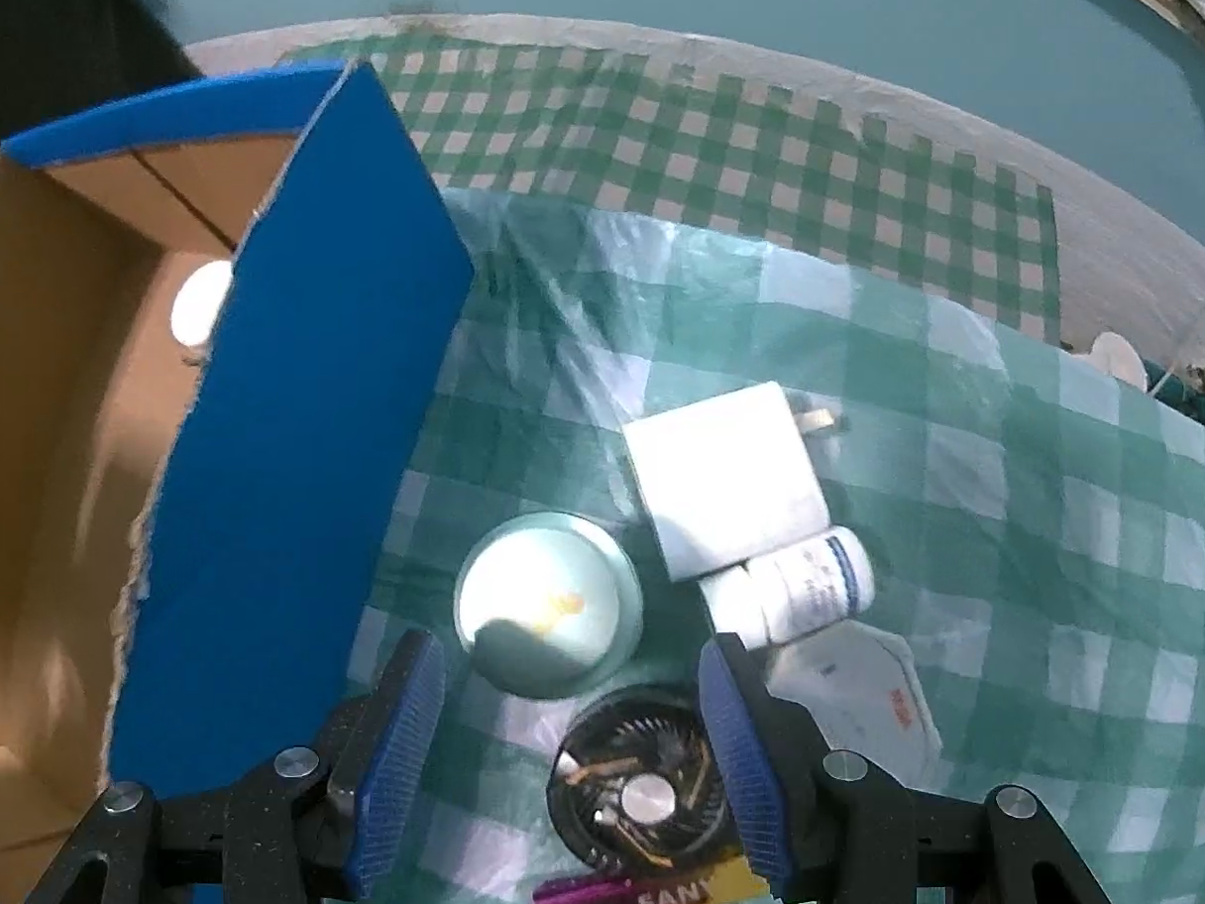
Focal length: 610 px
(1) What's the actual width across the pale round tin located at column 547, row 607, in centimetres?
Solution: 4.2 centimetres
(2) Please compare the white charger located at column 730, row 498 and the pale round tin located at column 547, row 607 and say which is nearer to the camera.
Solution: the pale round tin
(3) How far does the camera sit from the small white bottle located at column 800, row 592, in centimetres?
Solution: 16.2 centimetres
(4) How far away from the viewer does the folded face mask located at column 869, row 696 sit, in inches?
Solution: 6.2 inches
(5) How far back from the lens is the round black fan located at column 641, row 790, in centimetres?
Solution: 15.4 centimetres
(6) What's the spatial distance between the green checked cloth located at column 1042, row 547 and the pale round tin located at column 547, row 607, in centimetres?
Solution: 18.3 centimetres
